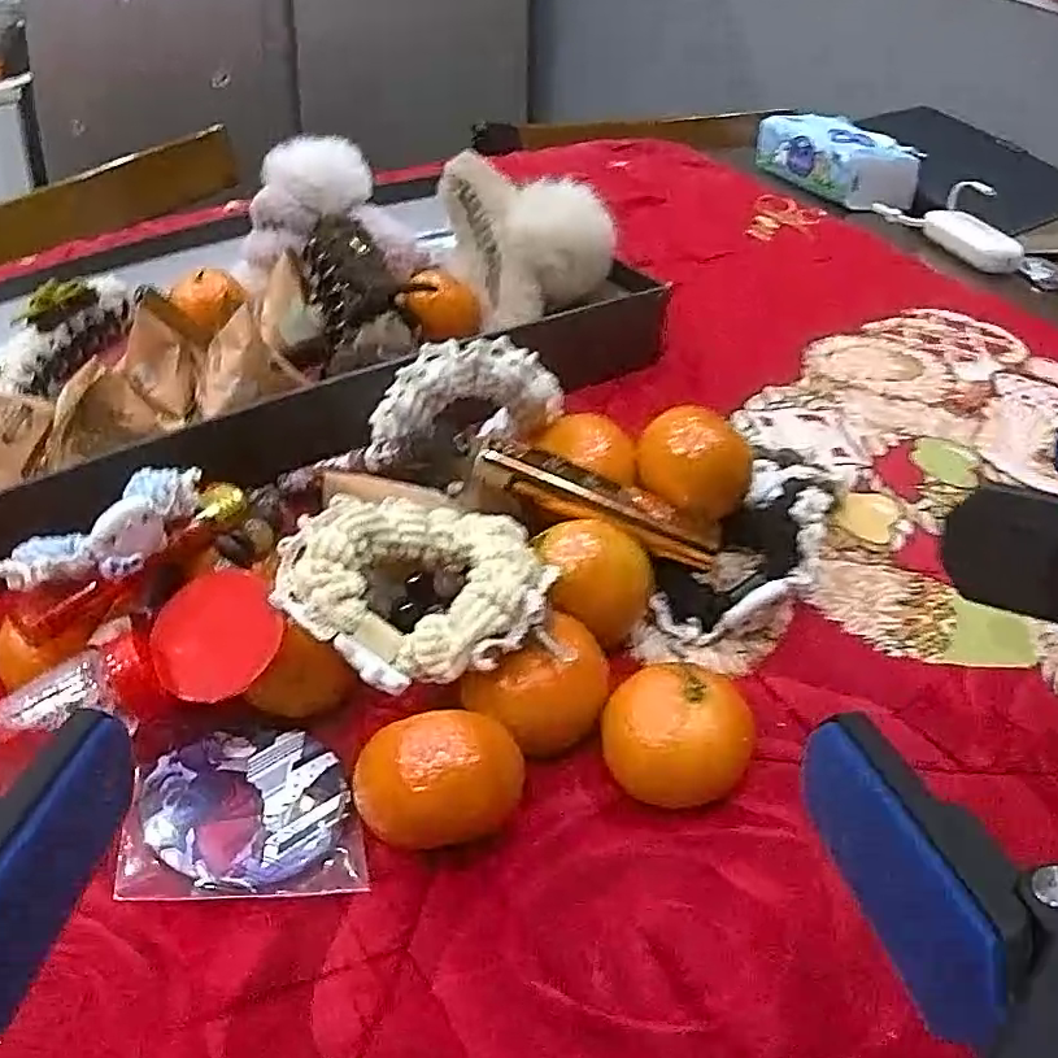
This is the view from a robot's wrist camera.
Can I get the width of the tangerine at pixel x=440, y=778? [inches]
1.6

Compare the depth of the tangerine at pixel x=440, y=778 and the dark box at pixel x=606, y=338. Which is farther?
dark box

